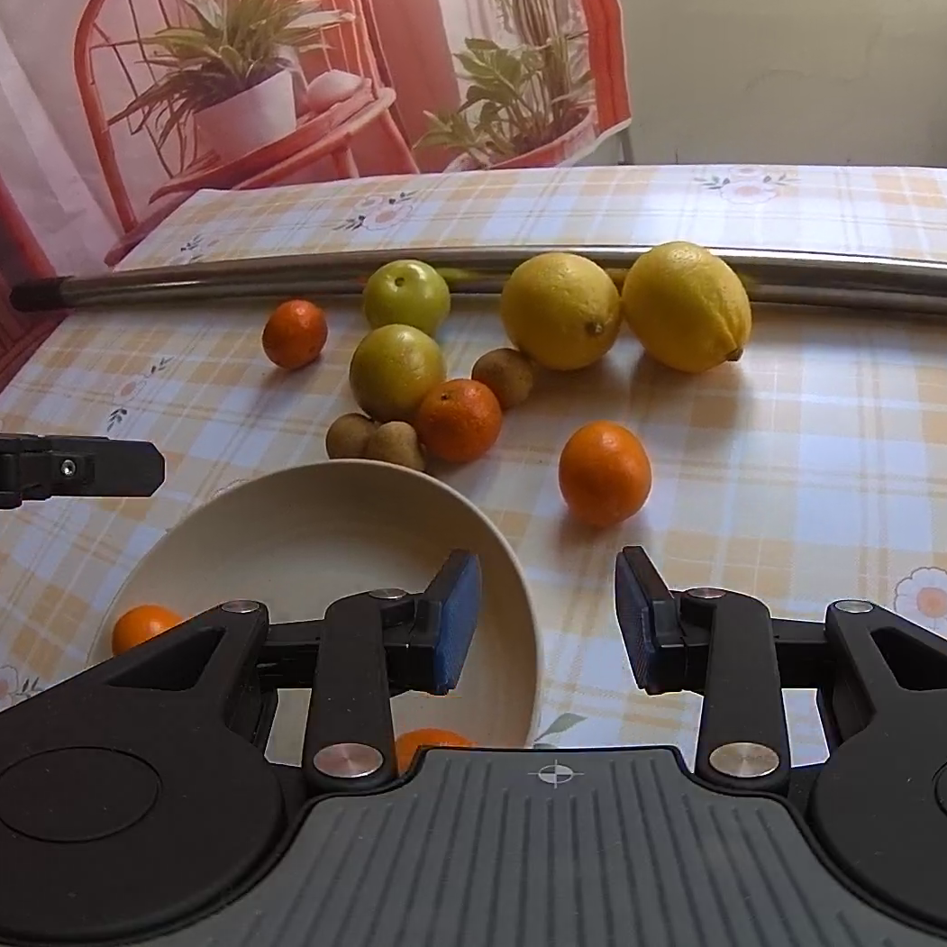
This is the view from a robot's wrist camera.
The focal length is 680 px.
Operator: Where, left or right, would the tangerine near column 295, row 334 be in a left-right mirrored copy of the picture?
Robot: Right
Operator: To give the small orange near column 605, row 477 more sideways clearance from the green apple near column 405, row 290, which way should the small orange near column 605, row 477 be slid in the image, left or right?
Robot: Right
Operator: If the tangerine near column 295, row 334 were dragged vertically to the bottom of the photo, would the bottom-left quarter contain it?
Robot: Yes
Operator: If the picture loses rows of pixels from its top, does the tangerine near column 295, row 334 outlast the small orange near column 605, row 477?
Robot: No
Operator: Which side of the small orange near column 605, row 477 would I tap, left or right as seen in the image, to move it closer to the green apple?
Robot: Right
